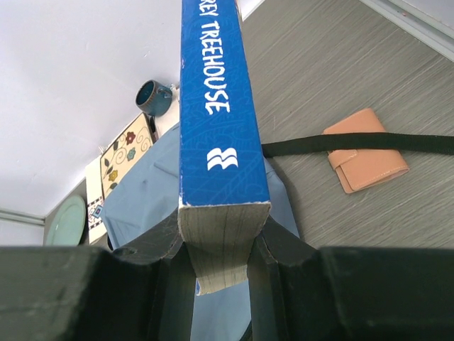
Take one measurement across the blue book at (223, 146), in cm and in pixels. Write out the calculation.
Actual size ≈ 2.2 cm
Opposite edges: (180, 146), (260, 146)
Size in pixels = 260 - 180 = 80 px
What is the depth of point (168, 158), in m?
0.486
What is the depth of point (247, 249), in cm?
9.5
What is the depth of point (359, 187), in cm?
35.7
